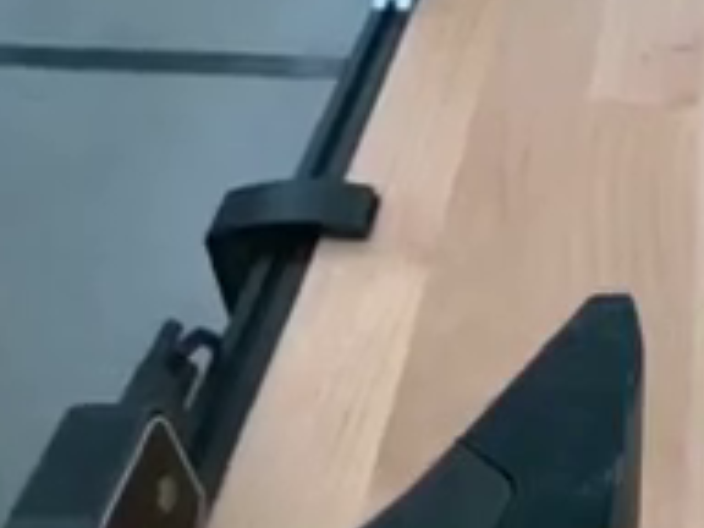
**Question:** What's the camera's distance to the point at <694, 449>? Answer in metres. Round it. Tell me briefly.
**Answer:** It's roughly 0.35 m from the lens.

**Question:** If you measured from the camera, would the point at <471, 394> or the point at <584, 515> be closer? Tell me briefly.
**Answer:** The point at <584, 515> is nearer.

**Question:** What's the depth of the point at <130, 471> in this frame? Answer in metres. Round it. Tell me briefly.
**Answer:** Maybe 0.31 m.

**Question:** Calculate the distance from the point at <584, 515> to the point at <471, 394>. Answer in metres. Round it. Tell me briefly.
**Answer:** Straight line: 0.31 m.

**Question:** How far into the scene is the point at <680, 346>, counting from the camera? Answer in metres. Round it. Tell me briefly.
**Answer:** Looks like 0.38 m.

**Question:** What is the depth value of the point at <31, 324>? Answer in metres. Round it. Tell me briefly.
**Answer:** Looks like 1.67 m.

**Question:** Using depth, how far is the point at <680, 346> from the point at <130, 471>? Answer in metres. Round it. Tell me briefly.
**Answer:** My estimate is 0.17 m.

